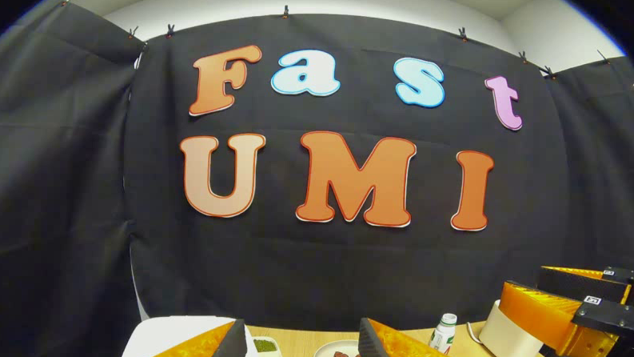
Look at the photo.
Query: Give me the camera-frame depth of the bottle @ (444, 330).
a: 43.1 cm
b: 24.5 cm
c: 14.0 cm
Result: a
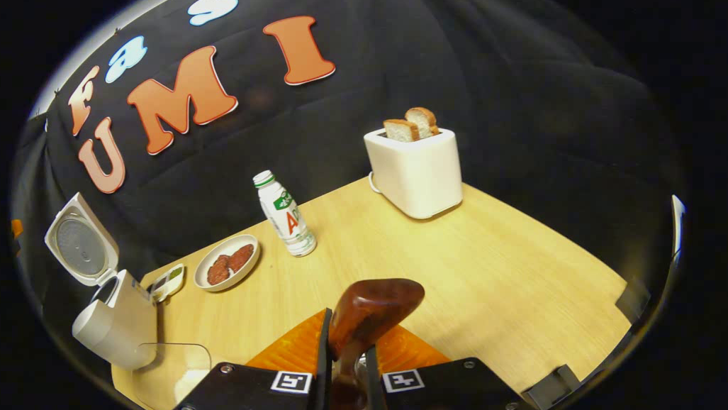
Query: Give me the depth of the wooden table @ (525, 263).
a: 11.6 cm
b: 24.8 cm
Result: b
